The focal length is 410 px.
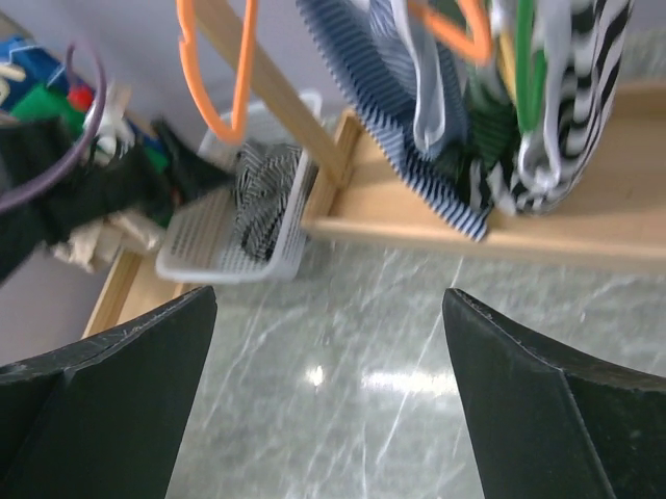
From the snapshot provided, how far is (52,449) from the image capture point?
0.067 meters

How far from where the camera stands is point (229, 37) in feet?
1.504

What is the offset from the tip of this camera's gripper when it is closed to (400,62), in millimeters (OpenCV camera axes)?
(55, -175, 194)

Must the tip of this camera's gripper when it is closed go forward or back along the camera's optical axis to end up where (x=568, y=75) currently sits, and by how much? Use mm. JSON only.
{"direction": "forward", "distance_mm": 74}

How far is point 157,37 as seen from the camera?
700 millimetres

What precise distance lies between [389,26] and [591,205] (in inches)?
14.33

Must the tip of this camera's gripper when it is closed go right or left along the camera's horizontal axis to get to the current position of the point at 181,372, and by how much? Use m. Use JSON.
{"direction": "left", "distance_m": 0.041}

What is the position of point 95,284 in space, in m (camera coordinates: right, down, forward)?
(-0.524, 0.078, 0.863)

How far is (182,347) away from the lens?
0.392 ft

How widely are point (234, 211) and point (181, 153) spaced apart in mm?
340

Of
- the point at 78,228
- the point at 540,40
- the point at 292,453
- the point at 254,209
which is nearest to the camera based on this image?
the point at 540,40

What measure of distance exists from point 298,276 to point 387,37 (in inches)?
17.03

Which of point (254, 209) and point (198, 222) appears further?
point (198, 222)

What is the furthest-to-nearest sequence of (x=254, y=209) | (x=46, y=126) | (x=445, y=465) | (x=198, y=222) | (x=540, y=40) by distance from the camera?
(x=198, y=222) > (x=254, y=209) > (x=445, y=465) > (x=46, y=126) > (x=540, y=40)

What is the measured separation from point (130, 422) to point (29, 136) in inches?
15.02

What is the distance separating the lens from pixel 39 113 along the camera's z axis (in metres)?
0.505

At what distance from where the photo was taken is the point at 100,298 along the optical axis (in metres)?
0.819

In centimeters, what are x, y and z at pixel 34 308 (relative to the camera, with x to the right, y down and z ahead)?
(-57.8, 11.4, 76.3)

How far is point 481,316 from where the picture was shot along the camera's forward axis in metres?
0.112

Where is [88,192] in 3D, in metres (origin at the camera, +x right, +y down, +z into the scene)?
(-0.260, -0.057, 0.418)

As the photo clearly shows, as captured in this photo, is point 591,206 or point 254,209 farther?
point 254,209

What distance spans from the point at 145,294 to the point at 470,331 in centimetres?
84.6

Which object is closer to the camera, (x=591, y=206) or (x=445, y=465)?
(x=445, y=465)

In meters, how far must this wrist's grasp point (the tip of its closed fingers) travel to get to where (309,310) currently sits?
0.497

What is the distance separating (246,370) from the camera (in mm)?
644

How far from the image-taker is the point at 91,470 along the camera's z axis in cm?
7.8

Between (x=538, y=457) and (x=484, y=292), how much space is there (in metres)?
0.472
